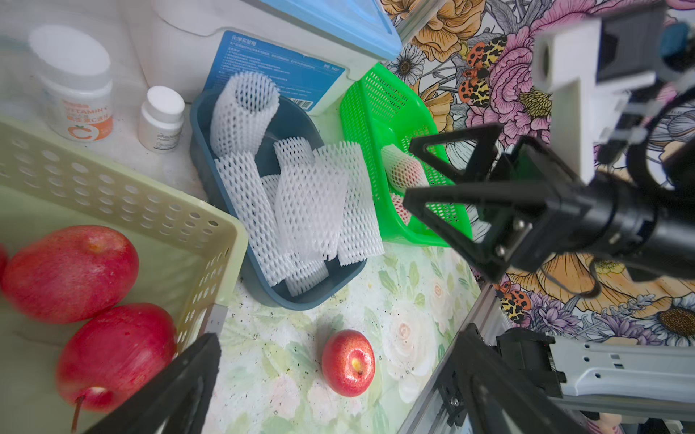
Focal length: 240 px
From the camera's view, the hand is located, with respect to the dark blue bin at (290, 124), on the right.
For horizontal centring in the image, the beige perforated basket at (61, 187) has to move to the right.
toward the dark blue bin at (290, 124), the camera-relative depth direction for the beige perforated basket at (61, 187): farther
Gripper direction (vertical, image) to get closer to the beige perforated basket at (61, 187): up.
Gripper direction (vertical, image) to get away from the dark blue bin at (290, 124): down.
